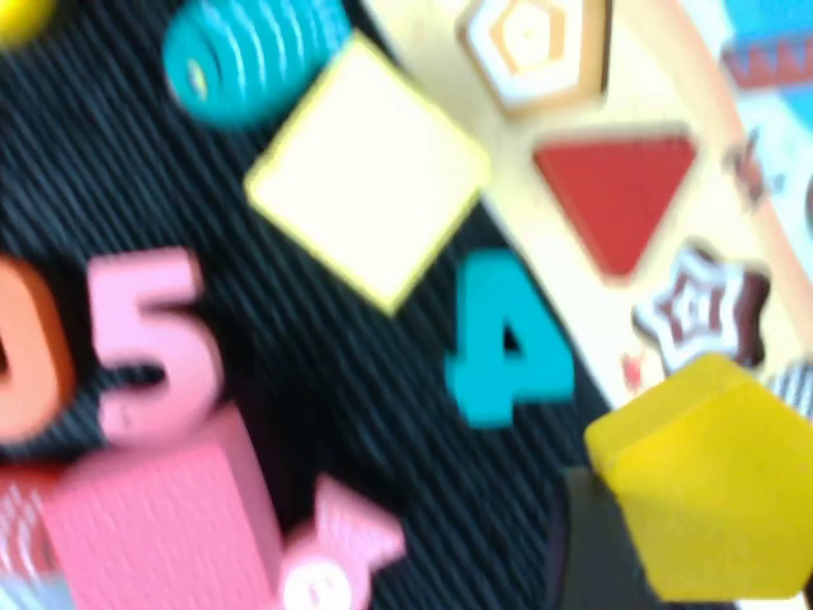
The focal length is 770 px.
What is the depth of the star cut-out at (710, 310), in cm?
18.6
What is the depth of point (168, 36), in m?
0.17
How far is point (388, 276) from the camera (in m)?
0.16
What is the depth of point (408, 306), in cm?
19.1
